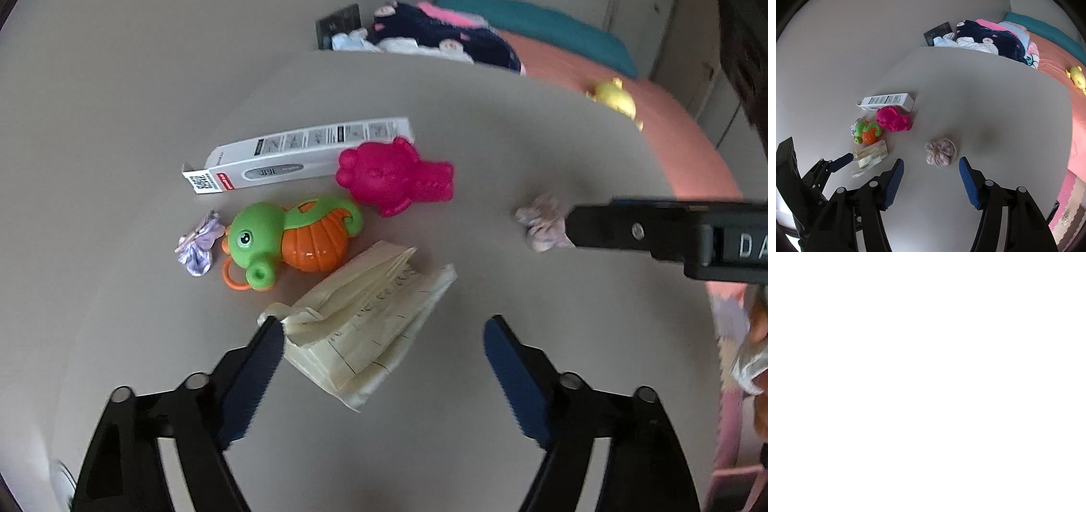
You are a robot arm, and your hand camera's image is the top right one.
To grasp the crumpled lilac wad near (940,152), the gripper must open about 4.3 cm.
